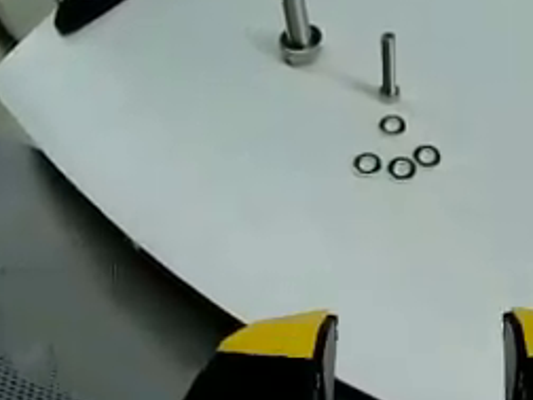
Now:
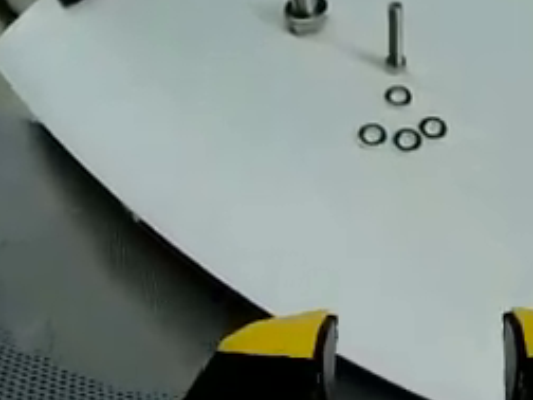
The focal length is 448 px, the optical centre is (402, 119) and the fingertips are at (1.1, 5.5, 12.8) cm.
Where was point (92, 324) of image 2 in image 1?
[93, 350]
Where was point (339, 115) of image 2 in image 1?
[334, 144]
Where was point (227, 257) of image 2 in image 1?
[225, 283]
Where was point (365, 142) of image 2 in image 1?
[360, 171]
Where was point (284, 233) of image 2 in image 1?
[281, 261]
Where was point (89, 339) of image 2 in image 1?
[90, 364]
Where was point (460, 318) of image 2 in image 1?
[456, 335]
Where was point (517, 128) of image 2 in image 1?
[509, 152]
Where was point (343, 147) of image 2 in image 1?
[338, 176]
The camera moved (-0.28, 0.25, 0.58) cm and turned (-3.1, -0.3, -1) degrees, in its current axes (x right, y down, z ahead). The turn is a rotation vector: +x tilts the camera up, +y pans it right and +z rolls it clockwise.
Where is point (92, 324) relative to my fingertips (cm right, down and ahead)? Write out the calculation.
Same point in image 1: (93, 350)
Lens distortion: too large to triangulate
Estimated depth ≈ 21.8 cm
Right of the camera ≈ -20.4 cm
Down from the camera ≈ 13.5 cm
Offset = (right, down, depth) - fingertips = (-20.4, 13.5, 21.8) - (1.1, 5.5, 12.8) = (-21.5, 8.0, 9.0) cm
Would the fingertips close on that exact spot? no
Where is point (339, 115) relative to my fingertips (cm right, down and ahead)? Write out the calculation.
Same point in image 1: (334, 144)
Lens distortion: small
Corrected for the turn = (334, 144) rotated by (3.1, 0.3, 1) degrees = (336, 119)
Disparity in y = 119 - 115 = 4 px, too small to triangulate
Estimated depth ≈ 31.1 cm
Right of the camera = (x - centre x) · depth / focal length = (339 - 402) · 31.1 / 448 = -4.4 cm
Down from the camera = (y - centre y) · depth / focal length = (115 - 119) · 31.1 / 448 = -0.3 cm
Offset = (right, down, depth) - fingertips = (-4.4, -0.3, 31.1) - (1.1, 5.5, 12.8) = (-5.5, -5.8, 18.3) cm
Would the fingertips close on that exact spot? no
